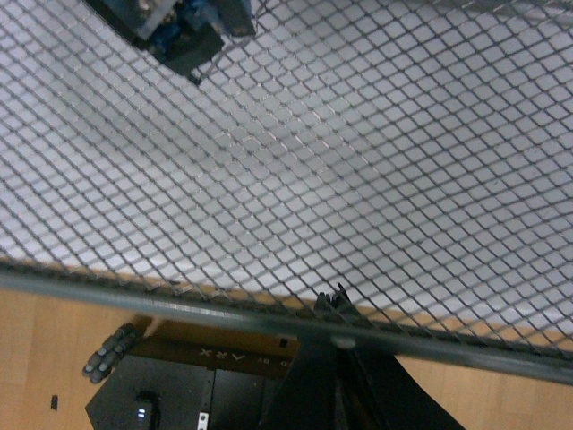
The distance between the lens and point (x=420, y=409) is 6.0 centimetres.
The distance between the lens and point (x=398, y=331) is 8.0 centimetres.
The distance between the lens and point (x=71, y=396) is 90.7 centimetres.
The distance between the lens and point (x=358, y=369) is 7.0 centimetres.
